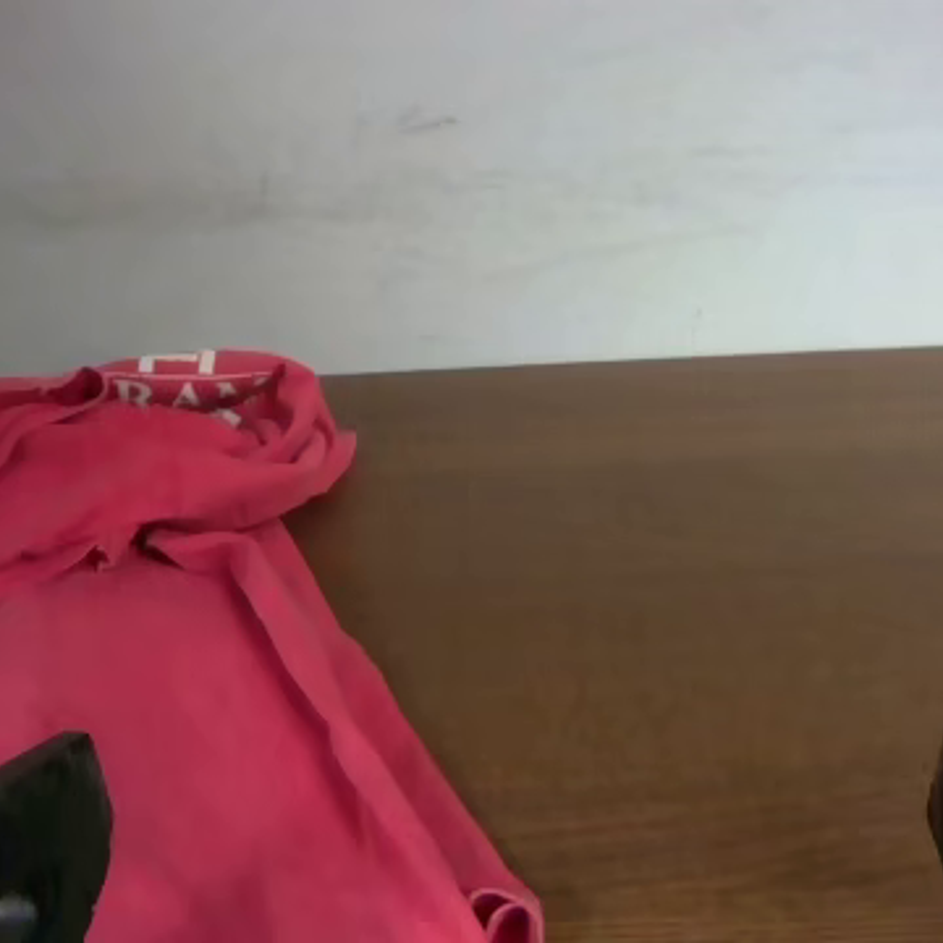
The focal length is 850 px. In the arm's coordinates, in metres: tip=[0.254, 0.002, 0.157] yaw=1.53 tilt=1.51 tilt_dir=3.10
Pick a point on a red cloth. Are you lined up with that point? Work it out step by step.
Red cloth: at (66, 548)
Spot straight below the gripper: below the image
Offset right in the image ≈ -0.194 m
Offset up in the image ≈ 0.223 m
Image right, in the arm's axes = (cos(yaw), sin(yaw)) = (cos(1.53), sin(1.53)) = (0.041, 0.999)
Image up, in the arm's axes = (-sin(yaw), cos(yaw)) = (-0.999, 0.041)
Move = offset right × image right + offset up × image up = -0.194 × (0.041, 0.999) + 0.223 × (-0.999, 0.041) = (-0.231, -0.185) m
Target = tip + move = (0.254, 0.002) + (-0.231, -0.185) = (0.023, -0.183) m
Length of the move = √((-0.231)² + (-0.185)²) = 0.296 m
Lined up (within 0.02 m)? 0.296 ≥ 0.02, so no
